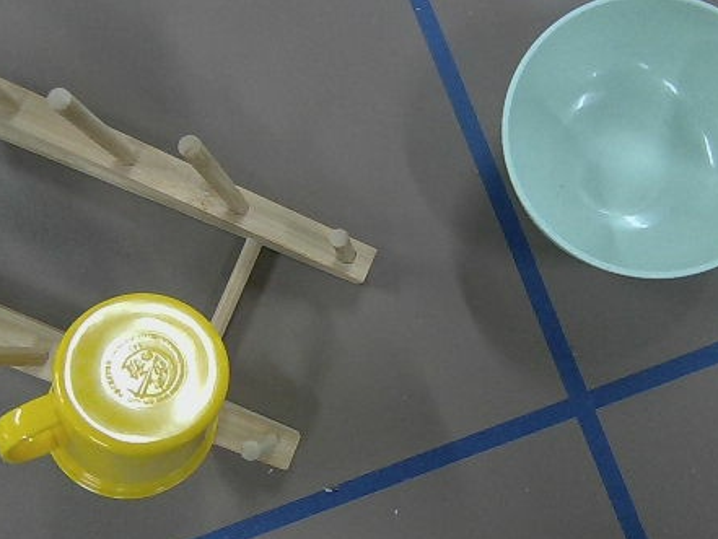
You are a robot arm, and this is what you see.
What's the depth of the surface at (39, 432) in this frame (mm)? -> The surface at (39, 432) sits 294 millimeters from the camera.
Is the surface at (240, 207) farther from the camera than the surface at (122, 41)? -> No
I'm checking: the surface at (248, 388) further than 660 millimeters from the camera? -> No
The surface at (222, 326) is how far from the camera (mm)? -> The surface at (222, 326) is at a depth of 391 millimeters.
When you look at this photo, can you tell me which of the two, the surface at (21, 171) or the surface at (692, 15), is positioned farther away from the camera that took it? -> Of the two, the surface at (21, 171) and the surface at (692, 15), the farther is the surface at (21, 171).
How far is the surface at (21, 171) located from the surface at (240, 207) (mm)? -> Between the surface at (21, 171) and the surface at (240, 207), the distance is 142 millimeters.
